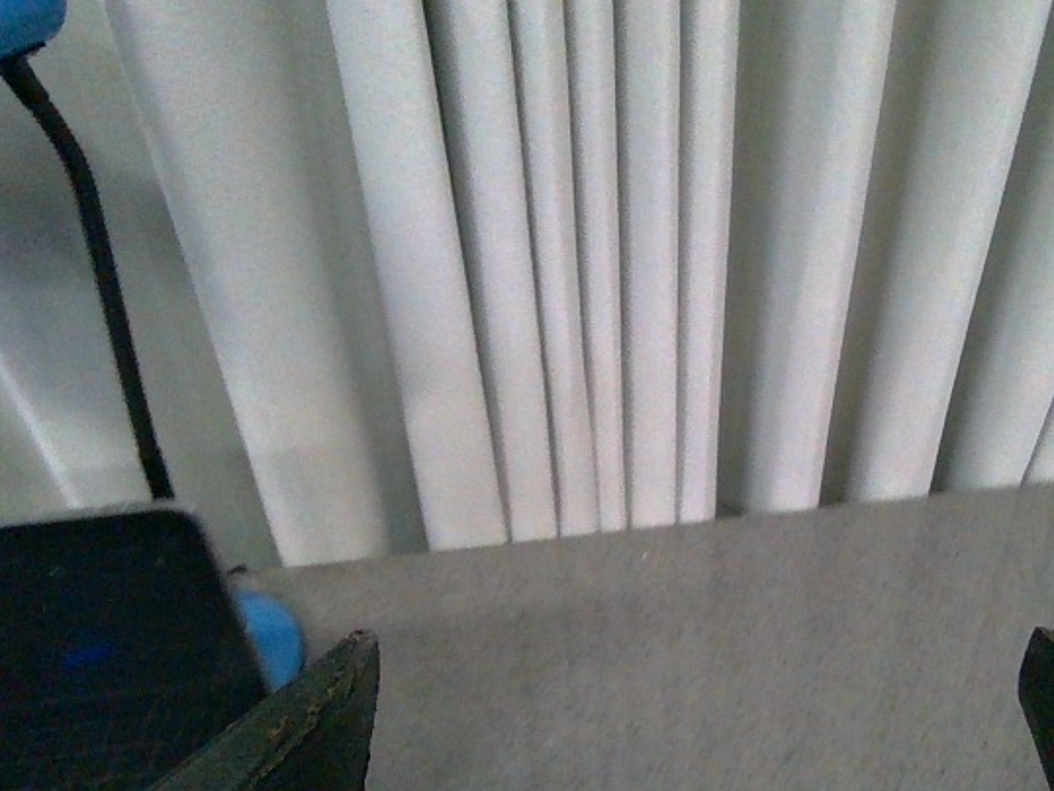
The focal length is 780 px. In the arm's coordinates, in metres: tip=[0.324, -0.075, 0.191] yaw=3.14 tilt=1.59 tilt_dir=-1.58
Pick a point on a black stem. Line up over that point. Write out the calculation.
Black stem: at (138, 402)
Where the gripper would land: below the picture
Gap right in the picture ≈ -0.258 m
Gap up in the picture ≈ 0.288 m
Picture right, in the arm's axes = (cos(yaw), sin(yaw)) = (cos(3.14), sin(3.14)) = (-1.000, 0.002)
Picture up, in the arm's axes = (-sin(yaw), cos(yaw)) = (-0.002, -1.000)
Move = gap right * picture right + gap up * picture up = -0.258 * (-1.000, 0.002) + 0.288 * (-0.002, -1.000) = (0.257, -0.289) m
Target = tip + move = (0.324, -0.075) + (0.257, -0.289) = (0.581, -0.364) m
Distance to move = sqrt(0.257^2 + (-0.289)^2) = 0.387 m
Lined up before moving (within 0.02 m)? 0.387 >= 0.02, so no
